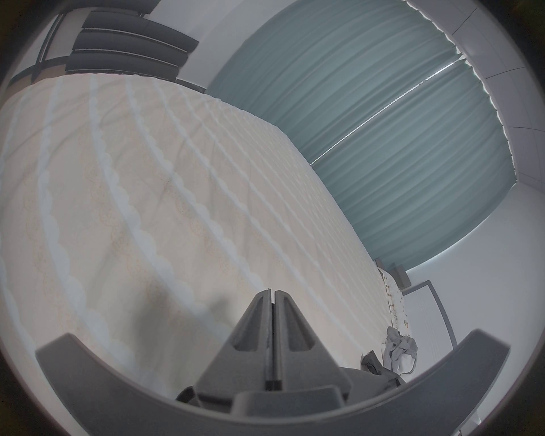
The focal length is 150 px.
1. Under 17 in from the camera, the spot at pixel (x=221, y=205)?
yes
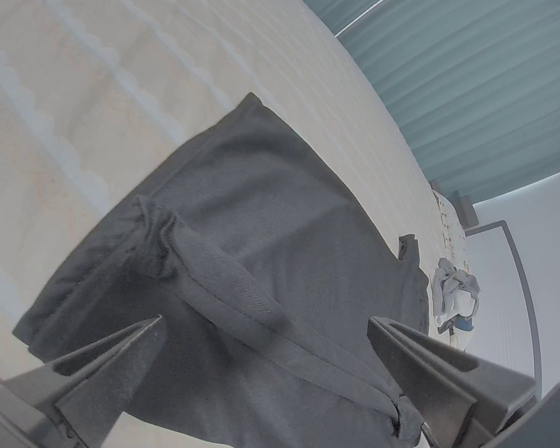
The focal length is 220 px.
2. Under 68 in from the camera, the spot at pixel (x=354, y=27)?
yes
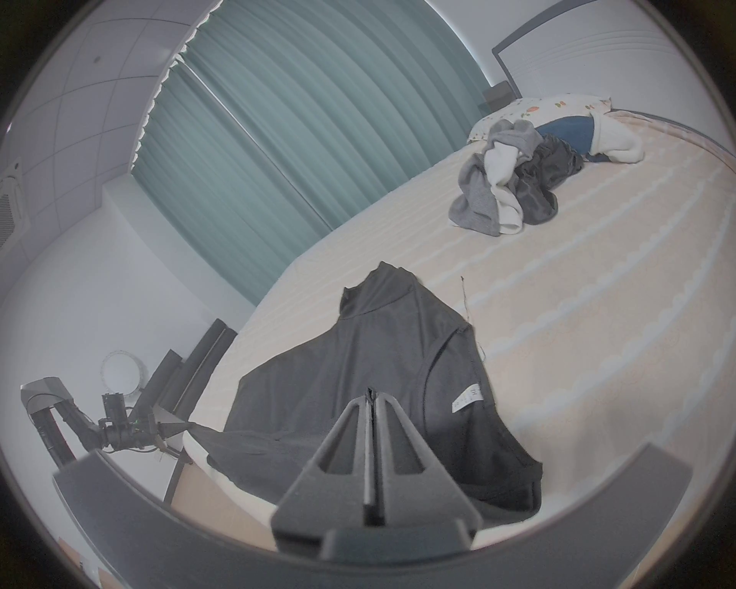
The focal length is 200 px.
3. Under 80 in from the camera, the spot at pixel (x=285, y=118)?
yes
